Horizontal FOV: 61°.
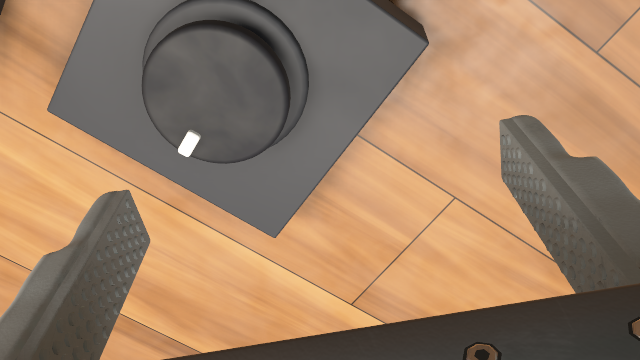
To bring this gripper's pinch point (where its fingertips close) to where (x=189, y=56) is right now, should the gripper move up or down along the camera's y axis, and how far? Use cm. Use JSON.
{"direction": "up", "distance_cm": 6.9}

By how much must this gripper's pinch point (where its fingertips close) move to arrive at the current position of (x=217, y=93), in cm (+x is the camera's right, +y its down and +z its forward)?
(-5.7, -5.0, 14.5)

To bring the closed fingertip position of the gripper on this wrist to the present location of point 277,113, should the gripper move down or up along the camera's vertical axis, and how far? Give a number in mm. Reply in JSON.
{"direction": "up", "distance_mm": 39}

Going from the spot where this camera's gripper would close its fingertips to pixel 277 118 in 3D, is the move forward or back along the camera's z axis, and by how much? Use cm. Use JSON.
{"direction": "forward", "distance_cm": 15.0}

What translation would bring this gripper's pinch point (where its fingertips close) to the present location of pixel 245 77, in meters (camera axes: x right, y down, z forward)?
(-0.040, -0.058, 0.139)

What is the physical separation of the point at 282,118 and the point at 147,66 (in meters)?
0.081

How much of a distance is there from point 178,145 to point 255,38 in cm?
8.2

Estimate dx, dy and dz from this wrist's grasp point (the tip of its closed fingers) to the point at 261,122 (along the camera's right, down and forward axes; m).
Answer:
(-0.033, -0.035, 0.152)

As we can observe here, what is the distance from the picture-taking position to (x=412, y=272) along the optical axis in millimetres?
463

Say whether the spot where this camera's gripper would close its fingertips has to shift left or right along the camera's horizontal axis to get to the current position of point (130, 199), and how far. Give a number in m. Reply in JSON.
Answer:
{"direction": "left", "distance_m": 0.056}

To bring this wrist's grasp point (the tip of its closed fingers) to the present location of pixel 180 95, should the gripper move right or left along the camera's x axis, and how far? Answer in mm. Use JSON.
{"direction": "left", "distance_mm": 79}

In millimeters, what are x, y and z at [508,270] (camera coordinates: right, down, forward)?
(158, 76, 455)

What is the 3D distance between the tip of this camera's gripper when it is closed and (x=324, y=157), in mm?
202

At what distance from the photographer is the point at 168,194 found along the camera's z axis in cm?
43.8

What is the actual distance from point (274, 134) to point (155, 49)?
0.266 ft

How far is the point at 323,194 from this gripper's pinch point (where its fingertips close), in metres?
0.264

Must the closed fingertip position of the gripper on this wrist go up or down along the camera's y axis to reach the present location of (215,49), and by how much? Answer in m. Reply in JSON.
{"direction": "up", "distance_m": 0.072}

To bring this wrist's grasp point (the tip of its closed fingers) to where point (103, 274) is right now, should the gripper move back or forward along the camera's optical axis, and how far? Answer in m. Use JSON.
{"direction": "back", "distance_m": 0.025}

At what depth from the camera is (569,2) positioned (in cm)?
34.4

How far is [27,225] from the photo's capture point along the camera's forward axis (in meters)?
0.464
